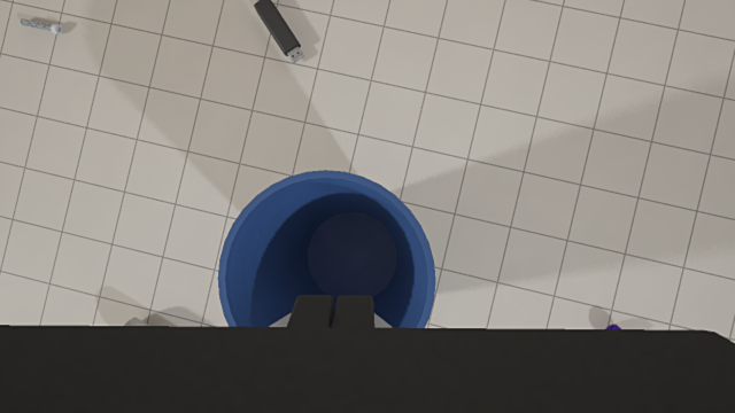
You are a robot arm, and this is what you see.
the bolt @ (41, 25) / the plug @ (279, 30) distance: 0.153 m
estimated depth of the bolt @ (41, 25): 0.317 m
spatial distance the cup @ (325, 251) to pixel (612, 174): 0.176 m
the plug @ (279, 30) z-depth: 0.304 m
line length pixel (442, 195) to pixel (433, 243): 0.030 m
